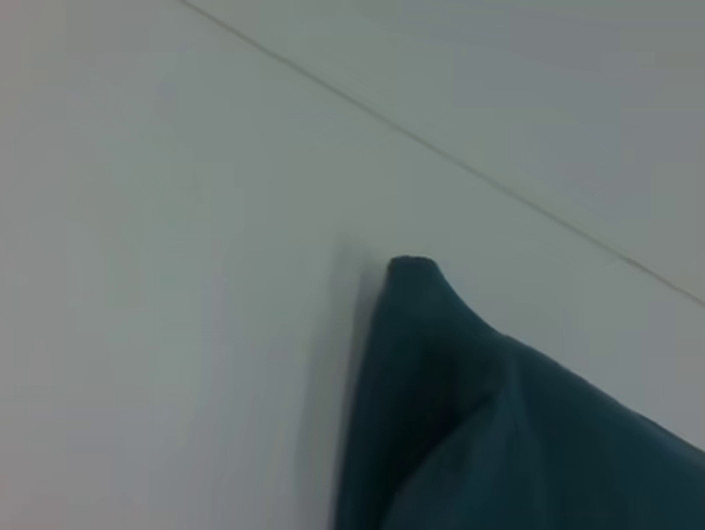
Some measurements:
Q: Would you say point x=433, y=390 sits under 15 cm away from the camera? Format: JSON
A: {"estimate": false}
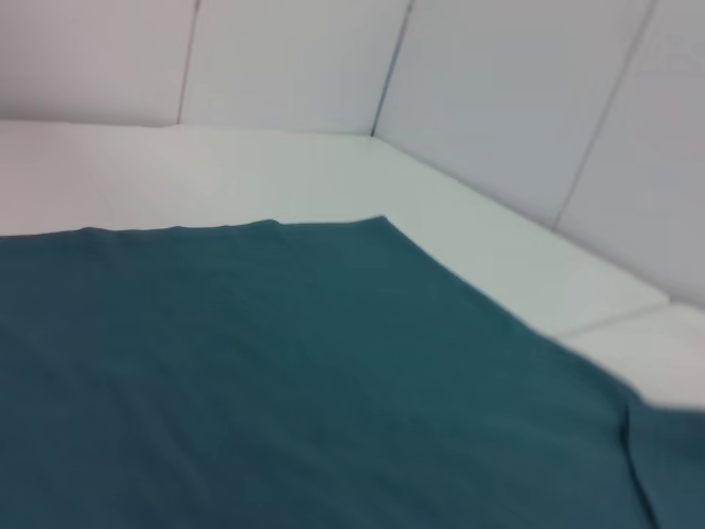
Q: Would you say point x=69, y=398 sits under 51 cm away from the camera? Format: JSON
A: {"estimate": true}
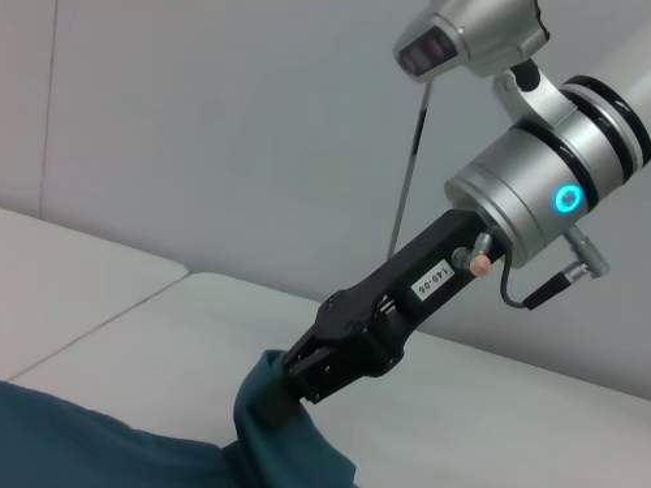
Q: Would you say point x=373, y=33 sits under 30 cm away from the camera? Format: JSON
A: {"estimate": false}
